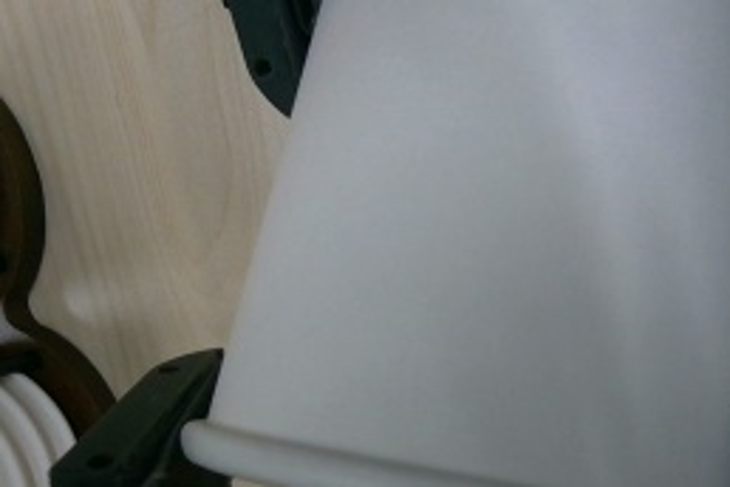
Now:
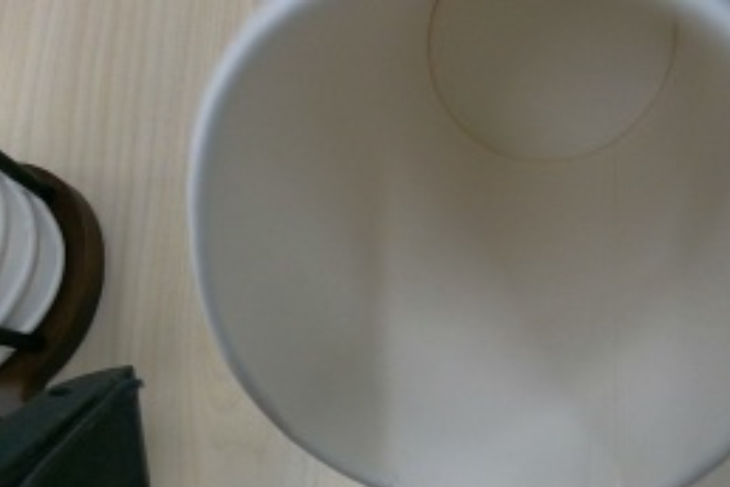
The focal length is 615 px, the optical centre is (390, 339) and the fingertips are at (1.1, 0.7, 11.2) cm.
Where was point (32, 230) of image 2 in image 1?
out of view
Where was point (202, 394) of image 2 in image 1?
[184, 283]
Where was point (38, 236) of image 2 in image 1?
out of view
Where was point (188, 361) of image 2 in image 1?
[159, 249]
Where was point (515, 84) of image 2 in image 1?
out of view
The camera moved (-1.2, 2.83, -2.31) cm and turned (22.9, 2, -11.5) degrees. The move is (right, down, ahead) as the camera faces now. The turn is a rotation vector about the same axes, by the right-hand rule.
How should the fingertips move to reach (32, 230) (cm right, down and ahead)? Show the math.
In image 1: out of view, so can't triangulate
Estimated depth ≈ 22.4 cm
Right of the camera ≈ -13.2 cm
Down from the camera ≈ -4.0 cm
Offset = (right, down, depth) - fingertips = (-13.2, -4.0, 22.4) - (1.1, 0.7, 11.2) = (-14.3, -4.7, 11.2) cm
Between the fingers? no
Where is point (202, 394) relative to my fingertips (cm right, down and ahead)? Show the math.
In image 1: (184, 283)
Lens distortion: small
Without the rotation = (184, 283) rotated by (-22.9, -2, 11.5) degrees = (143, 489)
Parallax in y = 489 - 394 = 95 px
Pixels from centre = 489 - 339 = 150 px
Depth = (focal length * move down - pixels from centre * move ahead) / parallax = (615 * 2.83 - 150 * (-2.31)) / 95 = (1740.45 - (-346.5)) / 95 = 2086.95 / 95 = 22.0 cm
Right of the camera = (x - centre x) * depth / focal length = (202 - 390) * 22.0 / 615 = -6.7 cm
Down from the camera = (y - centre y) * depth / focal length = (394 - 339) * 22.0 / 615 = 2.0 cm
Offset = (right, down, depth) - fingertips = (-6.7, 2.0, 22.0) - (1.1, 0.7, 11.2) = (-7.8, 1.3, 10.8) cm
Between the fingers? no
